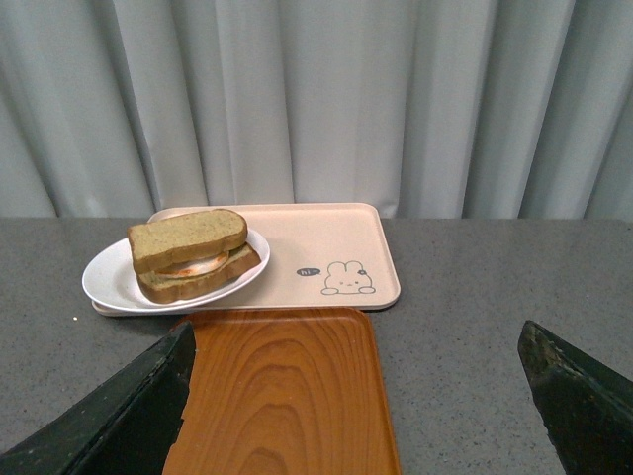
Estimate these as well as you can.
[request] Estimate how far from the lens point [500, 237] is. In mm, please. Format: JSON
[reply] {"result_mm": 611}
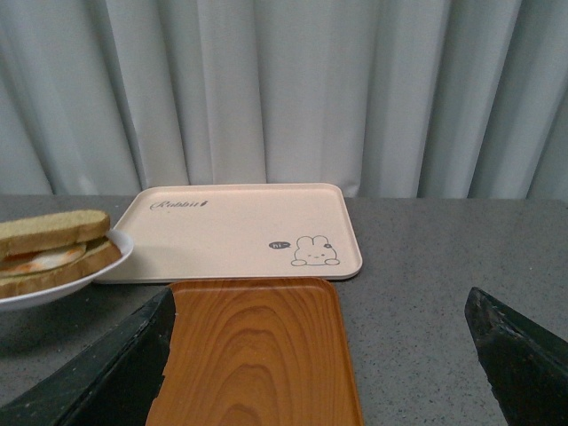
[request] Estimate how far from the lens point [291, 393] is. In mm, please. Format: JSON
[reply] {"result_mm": 330}
